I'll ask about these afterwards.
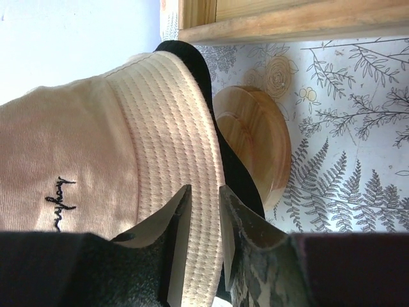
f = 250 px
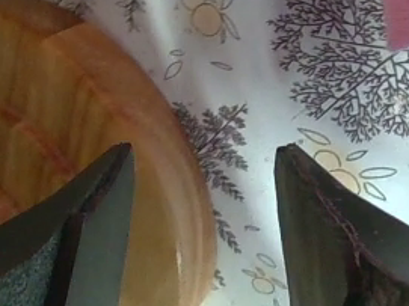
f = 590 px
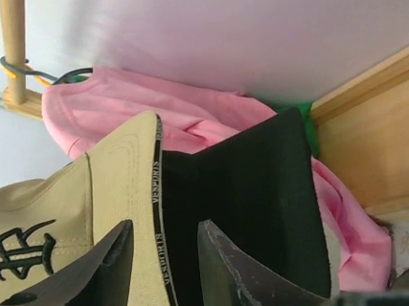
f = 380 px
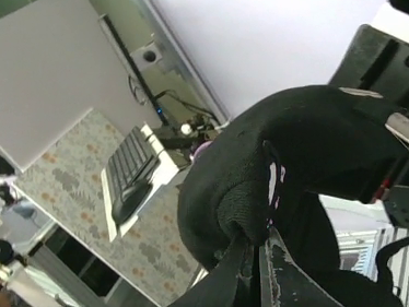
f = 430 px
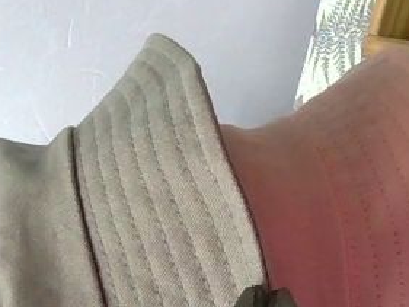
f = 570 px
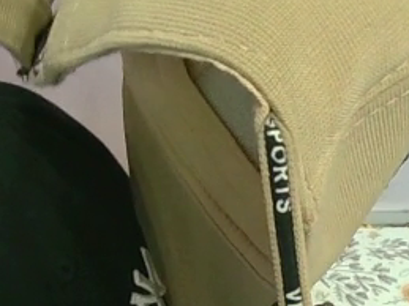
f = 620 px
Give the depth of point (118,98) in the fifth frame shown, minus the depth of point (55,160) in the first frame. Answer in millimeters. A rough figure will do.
54 millimeters.
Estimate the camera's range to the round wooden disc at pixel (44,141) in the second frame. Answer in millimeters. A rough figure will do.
Around 191 millimeters.
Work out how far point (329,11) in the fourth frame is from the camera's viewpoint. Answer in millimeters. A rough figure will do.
Around 687 millimeters.
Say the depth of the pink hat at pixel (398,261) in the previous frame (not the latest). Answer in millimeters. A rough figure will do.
Around 169 millimeters.
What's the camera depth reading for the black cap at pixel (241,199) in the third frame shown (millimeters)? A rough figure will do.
Around 245 millimeters.
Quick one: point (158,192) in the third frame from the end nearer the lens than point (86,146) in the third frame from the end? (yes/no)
Yes.
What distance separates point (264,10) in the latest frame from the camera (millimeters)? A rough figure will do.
Around 107 millimeters.
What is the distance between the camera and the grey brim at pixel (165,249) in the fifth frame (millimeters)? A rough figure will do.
Around 166 millimeters.
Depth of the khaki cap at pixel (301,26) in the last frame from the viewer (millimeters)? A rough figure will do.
Around 108 millimeters.
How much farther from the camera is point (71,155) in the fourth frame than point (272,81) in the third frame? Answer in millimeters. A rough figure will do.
1520 millimeters.
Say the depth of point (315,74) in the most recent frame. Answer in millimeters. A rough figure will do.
Around 108 millimeters.
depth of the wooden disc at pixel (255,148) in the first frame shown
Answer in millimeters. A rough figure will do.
Around 257 millimeters.
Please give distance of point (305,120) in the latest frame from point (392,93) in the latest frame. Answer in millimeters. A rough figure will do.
Around 30 millimeters.
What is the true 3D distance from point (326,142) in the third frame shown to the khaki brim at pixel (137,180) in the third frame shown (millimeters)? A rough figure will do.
Around 570 millimeters.
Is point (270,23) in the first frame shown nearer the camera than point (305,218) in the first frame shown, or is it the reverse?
Point (270,23) in the first frame shown.
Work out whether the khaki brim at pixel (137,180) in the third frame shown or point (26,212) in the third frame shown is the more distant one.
Point (26,212) in the third frame shown.
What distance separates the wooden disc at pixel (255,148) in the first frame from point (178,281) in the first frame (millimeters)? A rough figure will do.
Around 188 millimeters.
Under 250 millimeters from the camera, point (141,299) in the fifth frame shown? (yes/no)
Yes.
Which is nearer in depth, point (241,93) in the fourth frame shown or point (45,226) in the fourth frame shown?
Point (241,93) in the fourth frame shown.
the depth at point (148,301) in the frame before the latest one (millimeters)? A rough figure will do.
Around 163 millimeters.
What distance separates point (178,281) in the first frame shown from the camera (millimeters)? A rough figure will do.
Around 86 millimeters.
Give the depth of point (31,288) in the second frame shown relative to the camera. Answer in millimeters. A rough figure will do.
Around 68 millimeters.
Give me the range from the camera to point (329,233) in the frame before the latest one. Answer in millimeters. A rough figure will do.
Around 176 millimeters.
